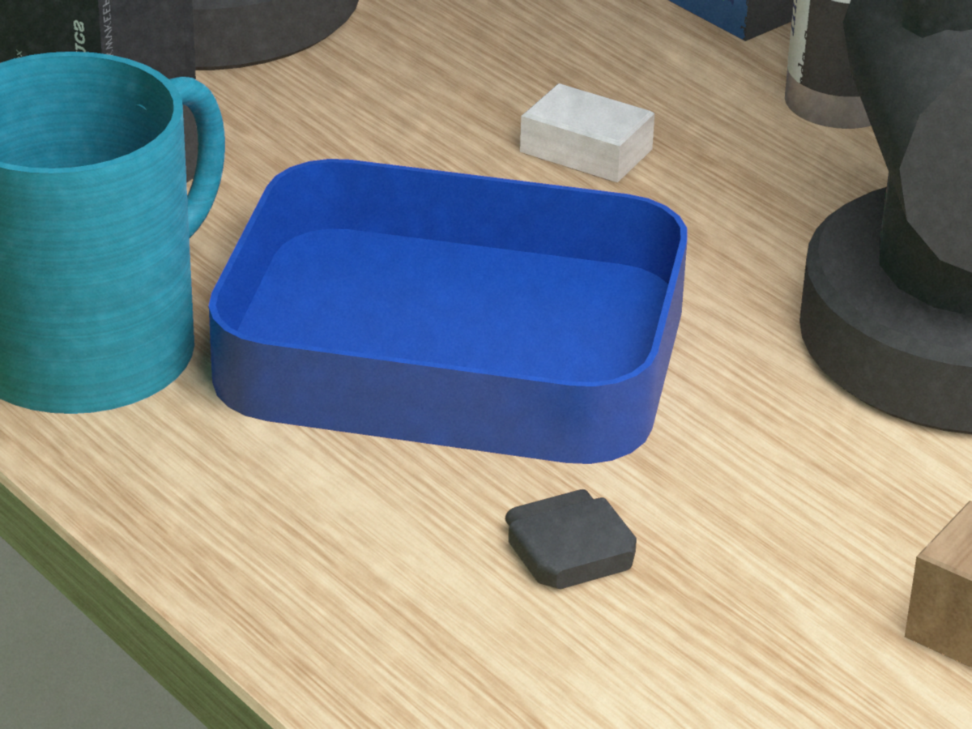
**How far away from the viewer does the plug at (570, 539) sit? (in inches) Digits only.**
34.1

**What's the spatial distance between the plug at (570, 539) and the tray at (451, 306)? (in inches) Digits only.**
5.8

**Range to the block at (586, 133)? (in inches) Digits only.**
41.7

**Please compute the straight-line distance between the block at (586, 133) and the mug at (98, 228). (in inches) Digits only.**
9.5

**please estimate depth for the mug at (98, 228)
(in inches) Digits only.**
35.1

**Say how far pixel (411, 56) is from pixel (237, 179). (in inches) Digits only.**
4.8

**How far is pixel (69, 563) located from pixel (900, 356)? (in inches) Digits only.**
11.4

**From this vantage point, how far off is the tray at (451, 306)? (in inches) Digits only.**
38.8

